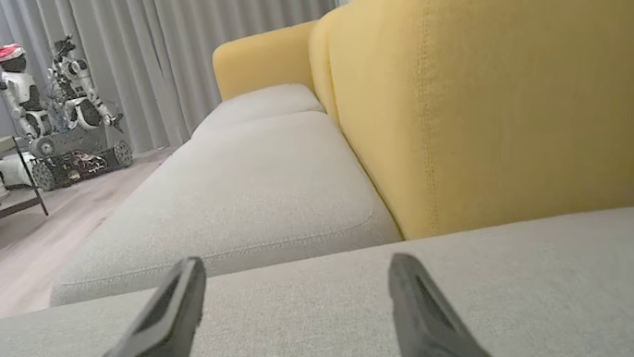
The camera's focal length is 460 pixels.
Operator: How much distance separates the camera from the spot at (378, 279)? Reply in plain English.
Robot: The image puts the spot at (378, 279) at a depth of 41.5 cm.
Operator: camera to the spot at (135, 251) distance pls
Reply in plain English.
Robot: In camera coordinates, the spot at (135, 251) has a depth of 68.8 cm.
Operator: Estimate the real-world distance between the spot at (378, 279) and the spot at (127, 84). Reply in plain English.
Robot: The spot at (378, 279) and the spot at (127, 84) sit about 377.1 cm from each other.
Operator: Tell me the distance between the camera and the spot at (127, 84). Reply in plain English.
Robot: The spot at (127, 84) appears at a camera distance of 372.1 cm.
